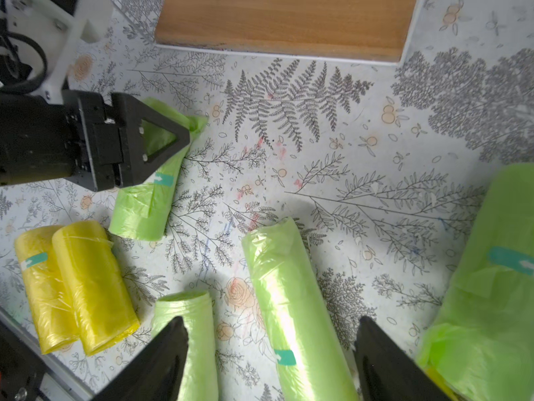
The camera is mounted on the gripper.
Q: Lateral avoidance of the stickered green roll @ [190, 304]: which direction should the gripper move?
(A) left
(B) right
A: (B)
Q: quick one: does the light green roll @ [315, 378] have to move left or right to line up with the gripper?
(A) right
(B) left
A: (B)
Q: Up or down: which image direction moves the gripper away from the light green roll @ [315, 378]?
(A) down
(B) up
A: (B)
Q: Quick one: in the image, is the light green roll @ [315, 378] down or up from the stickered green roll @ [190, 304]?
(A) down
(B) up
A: (A)
